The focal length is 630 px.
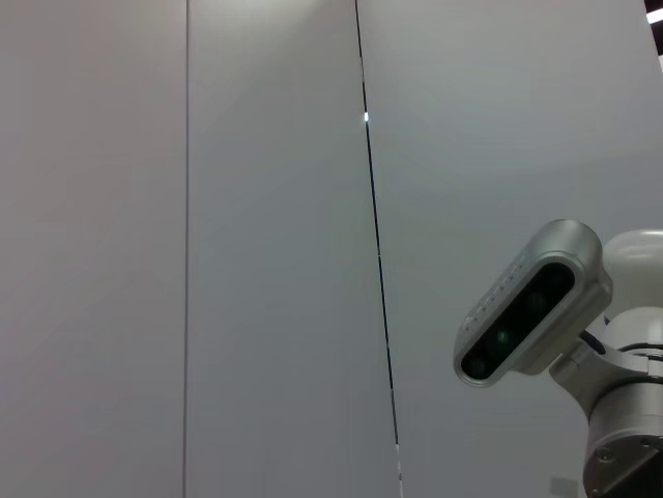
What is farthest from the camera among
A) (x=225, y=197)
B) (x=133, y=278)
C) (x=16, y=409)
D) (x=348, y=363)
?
(x=348, y=363)

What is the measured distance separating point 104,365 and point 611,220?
0.618 m

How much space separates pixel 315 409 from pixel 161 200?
290mm

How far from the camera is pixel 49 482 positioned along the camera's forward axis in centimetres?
40.3

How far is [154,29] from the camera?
1.897 feet

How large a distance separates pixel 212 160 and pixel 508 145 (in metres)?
0.440

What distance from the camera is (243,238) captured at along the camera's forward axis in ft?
2.079

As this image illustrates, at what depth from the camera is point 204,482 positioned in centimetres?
52.3

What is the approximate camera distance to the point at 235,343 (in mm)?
590

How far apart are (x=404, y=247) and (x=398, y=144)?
0.161 m

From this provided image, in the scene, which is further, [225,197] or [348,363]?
[348,363]

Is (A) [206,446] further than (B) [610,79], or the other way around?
(B) [610,79]

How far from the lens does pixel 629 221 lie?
774 millimetres

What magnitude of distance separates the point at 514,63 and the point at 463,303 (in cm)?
34.4

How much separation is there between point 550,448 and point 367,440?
0.219 m

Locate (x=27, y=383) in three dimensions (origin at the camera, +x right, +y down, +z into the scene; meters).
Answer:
(-0.188, 0.083, 0.403)

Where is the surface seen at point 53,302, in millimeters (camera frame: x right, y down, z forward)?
(-183, 34, 430)

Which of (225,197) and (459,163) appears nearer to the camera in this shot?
(225,197)

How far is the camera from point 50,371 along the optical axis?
1.374 ft

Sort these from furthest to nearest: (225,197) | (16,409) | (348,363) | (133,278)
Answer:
(348,363) > (225,197) > (133,278) > (16,409)

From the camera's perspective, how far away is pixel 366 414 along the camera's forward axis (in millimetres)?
784

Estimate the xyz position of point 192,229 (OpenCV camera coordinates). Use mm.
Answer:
(-119, -20, 569)

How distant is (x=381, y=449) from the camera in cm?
80.3
